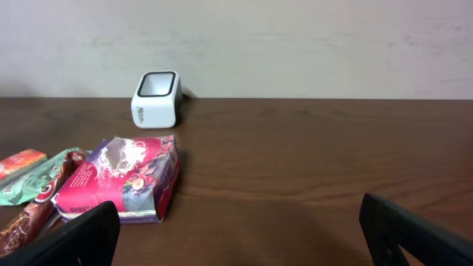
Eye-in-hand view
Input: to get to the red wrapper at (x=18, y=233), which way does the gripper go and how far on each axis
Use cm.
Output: left: 23.8 centimetres / down: 14.0 centimetres / forward: 11.8 centimetres
